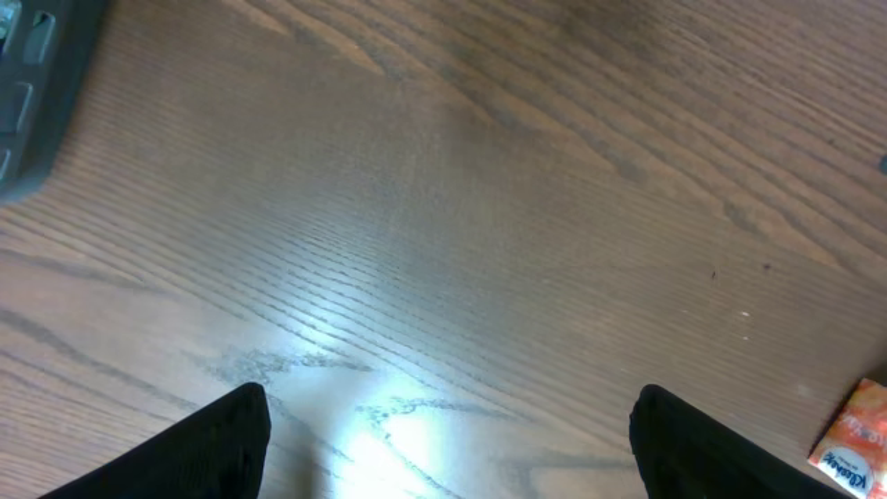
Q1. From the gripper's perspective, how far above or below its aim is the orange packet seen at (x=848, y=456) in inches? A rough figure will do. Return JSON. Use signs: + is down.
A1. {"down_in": 8}

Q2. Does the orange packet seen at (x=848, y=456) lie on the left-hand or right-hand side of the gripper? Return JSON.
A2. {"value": "right"}

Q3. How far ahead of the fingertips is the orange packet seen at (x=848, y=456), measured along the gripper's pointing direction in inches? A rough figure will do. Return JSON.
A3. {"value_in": 6}

